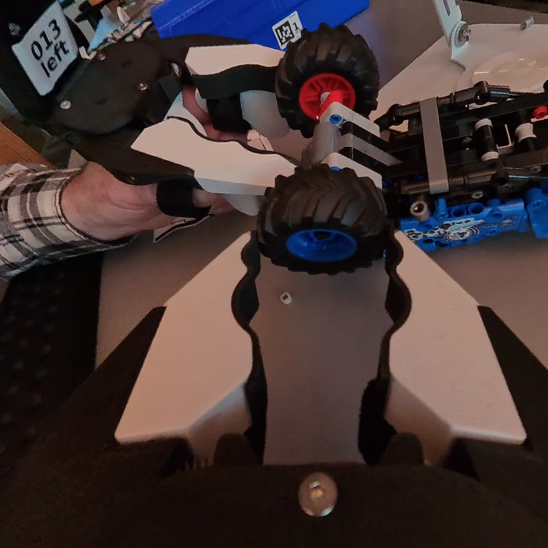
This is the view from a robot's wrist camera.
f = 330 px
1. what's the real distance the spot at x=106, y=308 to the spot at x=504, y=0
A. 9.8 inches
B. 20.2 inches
B
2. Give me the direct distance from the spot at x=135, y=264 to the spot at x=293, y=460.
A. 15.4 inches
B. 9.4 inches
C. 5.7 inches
B
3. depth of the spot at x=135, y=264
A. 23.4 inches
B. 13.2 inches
B
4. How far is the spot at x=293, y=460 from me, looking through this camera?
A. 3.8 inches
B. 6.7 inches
B
